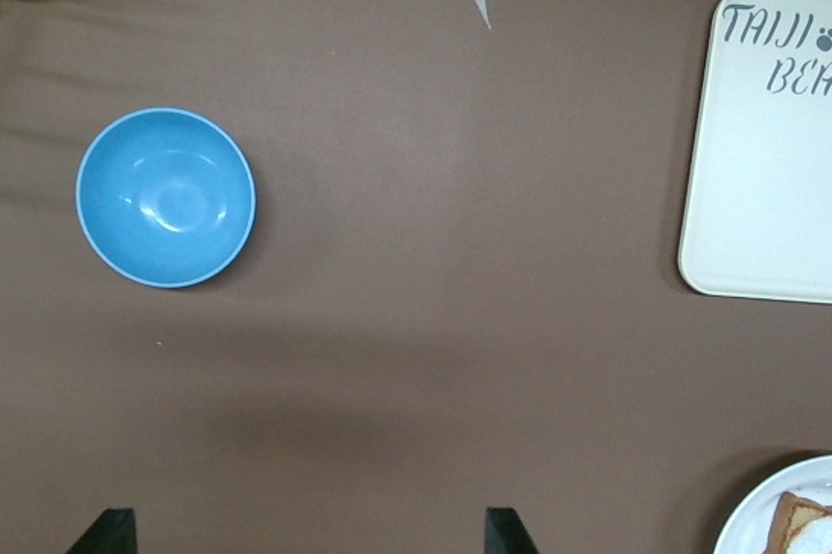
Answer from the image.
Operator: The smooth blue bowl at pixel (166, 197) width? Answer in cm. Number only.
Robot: 13.3
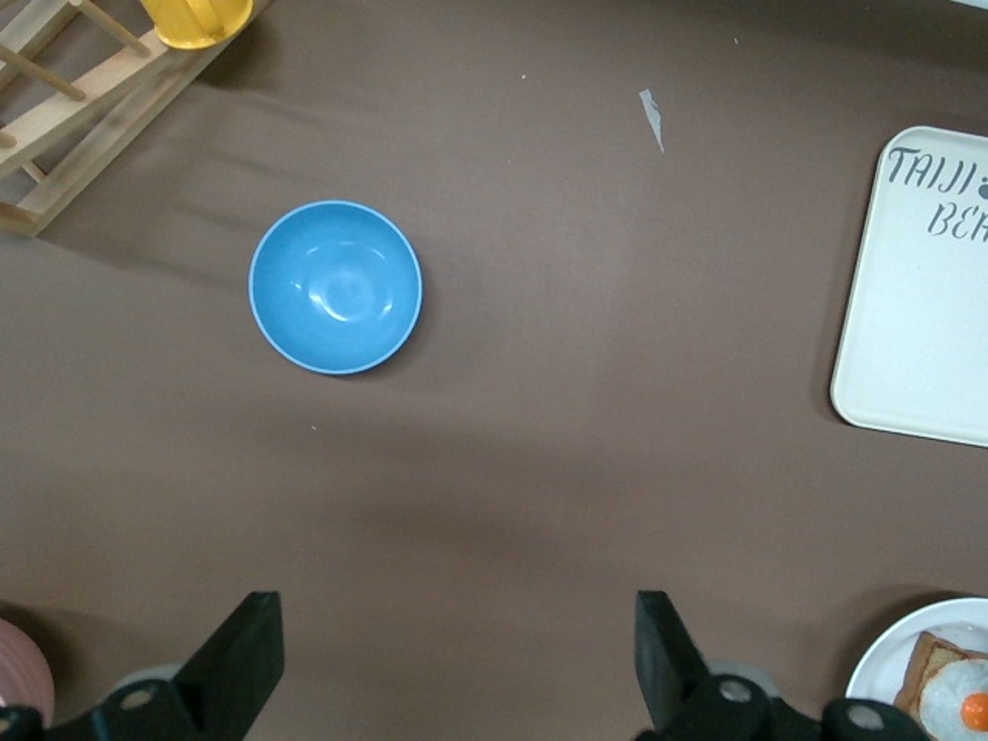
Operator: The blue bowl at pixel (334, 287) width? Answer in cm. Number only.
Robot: 13.4
